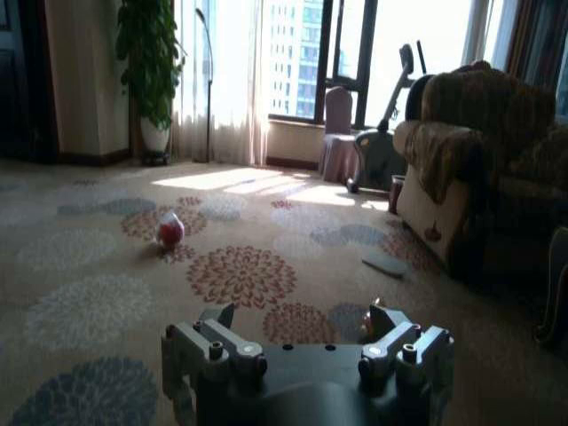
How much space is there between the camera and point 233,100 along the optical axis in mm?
3904

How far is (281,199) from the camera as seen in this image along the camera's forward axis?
2.758m

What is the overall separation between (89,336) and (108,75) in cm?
286.2

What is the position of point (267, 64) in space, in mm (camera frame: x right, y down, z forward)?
(-277, -1546, 3910)

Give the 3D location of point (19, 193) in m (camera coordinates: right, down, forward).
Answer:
(-2.068, -0.137, 2.221)

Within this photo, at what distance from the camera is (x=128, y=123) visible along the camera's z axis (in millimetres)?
3601

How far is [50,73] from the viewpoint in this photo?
9.417 ft

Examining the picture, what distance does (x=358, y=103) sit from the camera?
4.097m

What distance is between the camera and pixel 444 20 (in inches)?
153.20

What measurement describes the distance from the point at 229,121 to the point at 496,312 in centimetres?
338.4

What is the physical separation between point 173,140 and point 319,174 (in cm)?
201.0

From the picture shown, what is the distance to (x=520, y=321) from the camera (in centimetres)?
142.3

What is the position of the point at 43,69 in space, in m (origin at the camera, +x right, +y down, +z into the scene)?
(-2.434, -1.096, 2.862)

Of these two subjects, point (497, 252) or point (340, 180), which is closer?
point (497, 252)

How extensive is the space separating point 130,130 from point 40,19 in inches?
44.29

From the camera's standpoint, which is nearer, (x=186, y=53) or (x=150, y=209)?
(x=150, y=209)

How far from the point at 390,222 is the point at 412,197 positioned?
283 mm

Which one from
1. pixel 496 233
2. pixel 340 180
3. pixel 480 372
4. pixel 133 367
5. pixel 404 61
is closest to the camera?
pixel 133 367

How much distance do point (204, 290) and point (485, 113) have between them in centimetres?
215.2

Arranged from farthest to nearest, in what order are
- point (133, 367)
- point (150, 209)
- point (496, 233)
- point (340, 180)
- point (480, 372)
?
point (340, 180) → point (150, 209) → point (496, 233) → point (480, 372) → point (133, 367)

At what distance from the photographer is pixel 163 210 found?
218.8 cm

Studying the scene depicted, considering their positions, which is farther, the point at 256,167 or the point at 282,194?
the point at 256,167

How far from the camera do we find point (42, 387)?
865 millimetres
